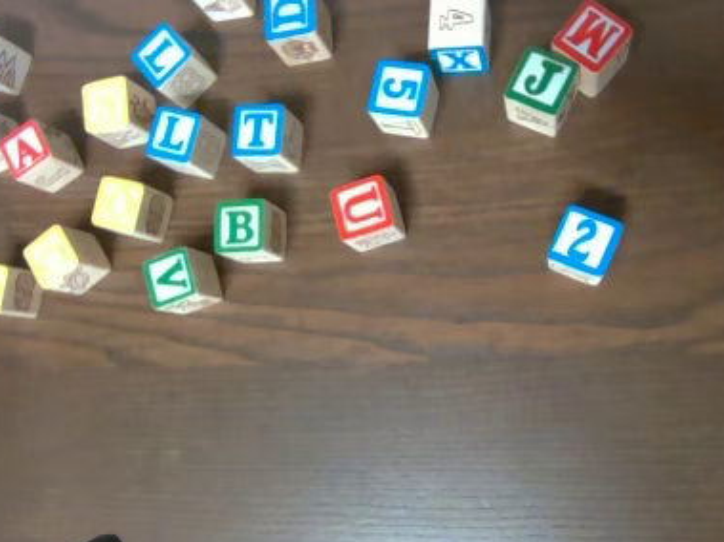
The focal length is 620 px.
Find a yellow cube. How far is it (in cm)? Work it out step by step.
Pixel: (132, 210)
Edge pixels: (126, 233), (139, 183)
Span in pixels = sqrt((139 - 126)^2 + (233 - 183)^2) = 52 px
Real span: about 3.0 cm
Distance from the camera = focal length * real span / span in pixels = 620 * 3.0 / 52 = 35.8 cm
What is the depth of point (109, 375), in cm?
39.1
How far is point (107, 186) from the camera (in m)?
0.364
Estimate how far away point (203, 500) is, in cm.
37.4
